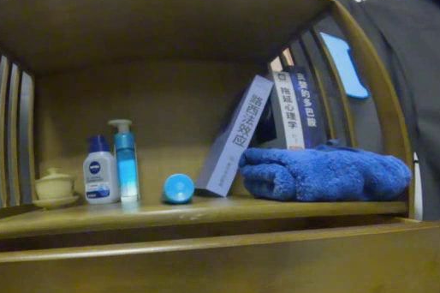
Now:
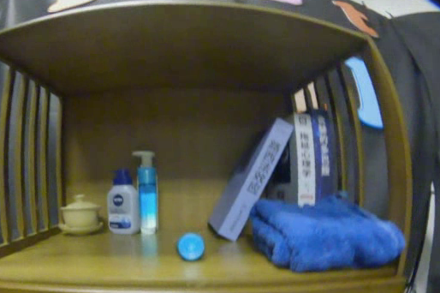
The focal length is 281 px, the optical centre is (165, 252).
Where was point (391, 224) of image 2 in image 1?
[393, 157]
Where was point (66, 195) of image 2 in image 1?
[39, 172]
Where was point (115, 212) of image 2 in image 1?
[91, 181]
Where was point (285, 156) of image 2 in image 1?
[268, 111]
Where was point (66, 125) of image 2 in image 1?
[38, 103]
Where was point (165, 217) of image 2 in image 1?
[146, 185]
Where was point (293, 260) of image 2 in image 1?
[299, 186]
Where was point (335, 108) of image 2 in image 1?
[313, 66]
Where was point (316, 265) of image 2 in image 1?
[325, 191]
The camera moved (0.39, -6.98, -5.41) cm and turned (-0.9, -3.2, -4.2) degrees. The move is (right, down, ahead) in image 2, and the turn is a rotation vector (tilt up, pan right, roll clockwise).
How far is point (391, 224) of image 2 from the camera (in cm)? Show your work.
In image 1: (393, 157)
Lens distortion: too large to triangulate
Depth by eye ≈ 26.0 cm
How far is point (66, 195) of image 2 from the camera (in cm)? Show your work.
In image 1: (39, 172)
Lens distortion: too large to triangulate
Depth by eye ≈ 59.7 cm
